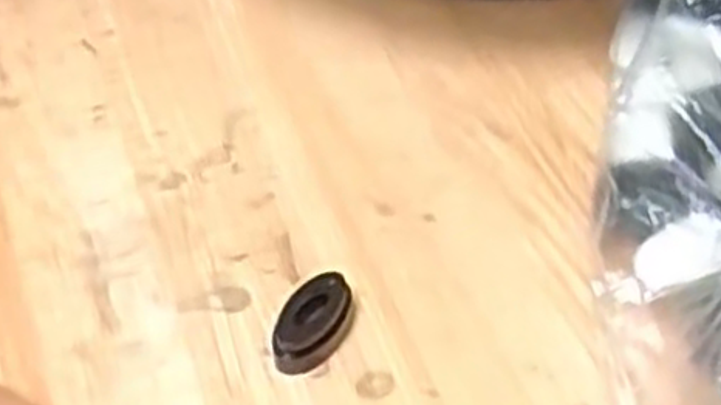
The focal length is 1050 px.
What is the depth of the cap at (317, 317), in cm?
35.1
